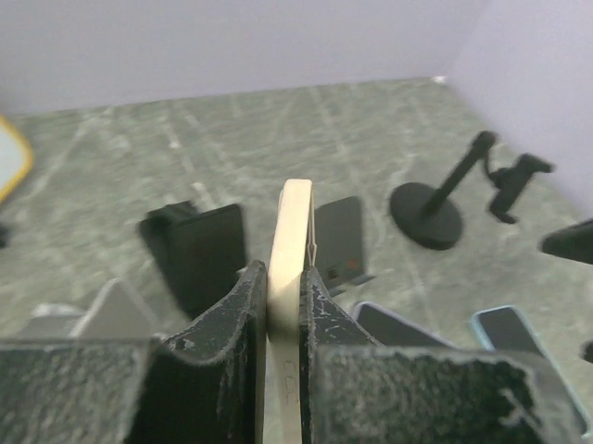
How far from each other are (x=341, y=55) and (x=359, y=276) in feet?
1.377

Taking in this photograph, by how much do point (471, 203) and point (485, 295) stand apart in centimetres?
17.2

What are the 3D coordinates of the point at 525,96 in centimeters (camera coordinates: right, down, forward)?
(44.9, -24.5, 76.7)

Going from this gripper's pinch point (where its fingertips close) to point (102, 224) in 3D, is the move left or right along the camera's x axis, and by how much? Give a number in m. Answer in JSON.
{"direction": "left", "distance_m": 0.197}

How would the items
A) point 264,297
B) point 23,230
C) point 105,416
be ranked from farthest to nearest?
point 23,230, point 264,297, point 105,416

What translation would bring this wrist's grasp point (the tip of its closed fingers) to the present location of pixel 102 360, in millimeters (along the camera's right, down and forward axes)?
(-14, -6, -115)

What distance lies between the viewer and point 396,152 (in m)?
0.643

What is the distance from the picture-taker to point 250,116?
0.597 m

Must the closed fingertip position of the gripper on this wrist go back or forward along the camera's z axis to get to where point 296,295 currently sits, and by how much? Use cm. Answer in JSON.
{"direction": "back", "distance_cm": 4.1}

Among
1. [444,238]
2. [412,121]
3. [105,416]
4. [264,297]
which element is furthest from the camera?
[412,121]

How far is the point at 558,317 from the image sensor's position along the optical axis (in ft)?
1.678

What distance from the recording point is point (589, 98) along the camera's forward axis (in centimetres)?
67.9

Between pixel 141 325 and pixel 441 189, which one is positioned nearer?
pixel 141 325

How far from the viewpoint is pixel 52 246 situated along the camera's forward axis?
1.263ft

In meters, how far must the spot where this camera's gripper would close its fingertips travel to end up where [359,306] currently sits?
0.296

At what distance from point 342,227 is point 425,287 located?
14.6 cm

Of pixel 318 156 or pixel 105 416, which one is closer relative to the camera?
pixel 105 416

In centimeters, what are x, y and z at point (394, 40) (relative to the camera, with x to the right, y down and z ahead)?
(17.9, -33.2, 72.4)

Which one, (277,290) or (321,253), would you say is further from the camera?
(321,253)

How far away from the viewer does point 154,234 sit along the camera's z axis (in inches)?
16.27

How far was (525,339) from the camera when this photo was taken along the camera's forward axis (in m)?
0.457

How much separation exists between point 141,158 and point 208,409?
1.576 feet

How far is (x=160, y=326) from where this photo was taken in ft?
1.200

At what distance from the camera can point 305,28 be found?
0.605m

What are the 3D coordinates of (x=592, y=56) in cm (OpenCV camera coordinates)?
(50.2, -28.0, 66.1)

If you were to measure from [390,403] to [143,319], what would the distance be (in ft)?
1.021

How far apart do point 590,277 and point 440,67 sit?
522mm
